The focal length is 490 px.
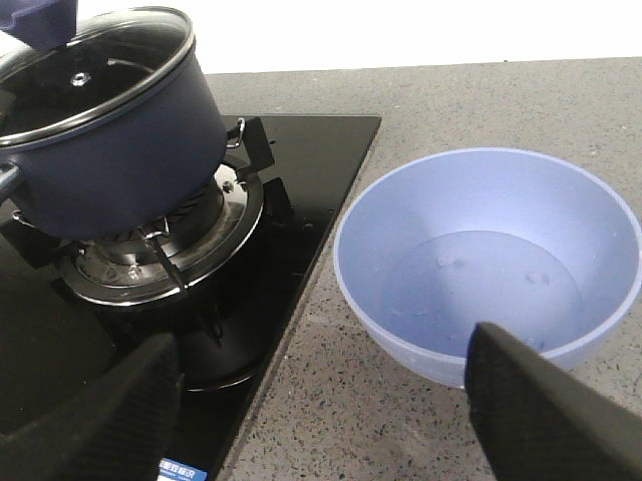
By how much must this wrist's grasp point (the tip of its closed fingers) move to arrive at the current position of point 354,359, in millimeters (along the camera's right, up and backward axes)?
(17, -47, -182)

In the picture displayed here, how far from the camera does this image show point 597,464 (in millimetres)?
66

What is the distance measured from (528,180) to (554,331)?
0.088 metres

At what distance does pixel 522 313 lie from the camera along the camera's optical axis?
282mm

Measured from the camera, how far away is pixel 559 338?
0.258 meters

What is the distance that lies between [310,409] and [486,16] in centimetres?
41.1

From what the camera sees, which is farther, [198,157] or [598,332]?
[198,157]

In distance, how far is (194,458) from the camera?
0.893 ft

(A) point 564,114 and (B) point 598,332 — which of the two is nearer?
(B) point 598,332

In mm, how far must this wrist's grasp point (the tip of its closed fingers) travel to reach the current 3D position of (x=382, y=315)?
179

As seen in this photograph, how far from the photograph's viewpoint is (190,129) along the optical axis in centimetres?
32.0

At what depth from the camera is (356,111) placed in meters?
0.501

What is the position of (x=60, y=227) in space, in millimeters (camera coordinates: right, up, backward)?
(-172, 1, -322)

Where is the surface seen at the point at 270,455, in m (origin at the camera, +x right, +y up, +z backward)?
(-0.030, -0.123, -0.269)

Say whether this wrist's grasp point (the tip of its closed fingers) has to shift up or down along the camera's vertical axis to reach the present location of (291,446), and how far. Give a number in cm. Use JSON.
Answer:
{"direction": "down", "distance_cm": 8.7}

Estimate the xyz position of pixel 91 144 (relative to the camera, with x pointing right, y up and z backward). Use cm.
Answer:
(-13.1, 4.8, -27.8)

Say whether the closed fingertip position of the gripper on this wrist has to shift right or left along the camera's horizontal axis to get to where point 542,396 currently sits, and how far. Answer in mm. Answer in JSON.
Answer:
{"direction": "right", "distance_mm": 35}

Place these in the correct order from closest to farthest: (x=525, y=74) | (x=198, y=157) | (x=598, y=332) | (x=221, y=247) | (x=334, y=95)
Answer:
(x=598, y=332), (x=198, y=157), (x=221, y=247), (x=525, y=74), (x=334, y=95)

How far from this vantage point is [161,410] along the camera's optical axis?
0.101m

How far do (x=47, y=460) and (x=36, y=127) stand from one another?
0.250 metres

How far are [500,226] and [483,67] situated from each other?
0.255m

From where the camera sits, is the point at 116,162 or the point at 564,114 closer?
the point at 116,162

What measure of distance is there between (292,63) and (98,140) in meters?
0.354

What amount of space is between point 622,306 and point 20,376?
365 millimetres

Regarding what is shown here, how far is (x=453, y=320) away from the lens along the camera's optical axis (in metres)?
0.292

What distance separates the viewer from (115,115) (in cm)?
27.3

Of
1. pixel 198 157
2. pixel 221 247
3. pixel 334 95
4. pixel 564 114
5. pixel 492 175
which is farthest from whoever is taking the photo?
pixel 334 95
